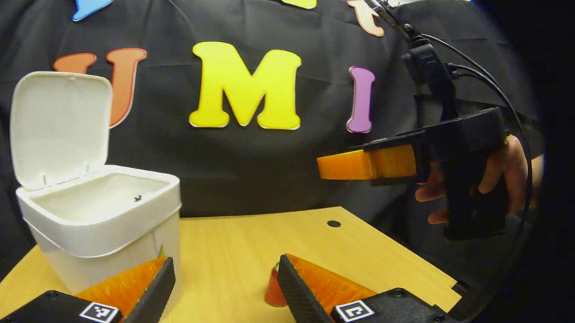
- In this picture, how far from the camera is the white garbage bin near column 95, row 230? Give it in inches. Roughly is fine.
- 5 in
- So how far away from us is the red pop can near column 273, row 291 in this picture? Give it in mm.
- 336 mm
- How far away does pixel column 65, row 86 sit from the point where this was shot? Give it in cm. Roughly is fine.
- 17 cm
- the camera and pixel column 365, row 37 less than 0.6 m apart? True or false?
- false
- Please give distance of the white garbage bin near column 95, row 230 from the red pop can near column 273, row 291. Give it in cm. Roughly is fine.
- 33 cm
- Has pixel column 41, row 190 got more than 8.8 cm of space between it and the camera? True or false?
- true
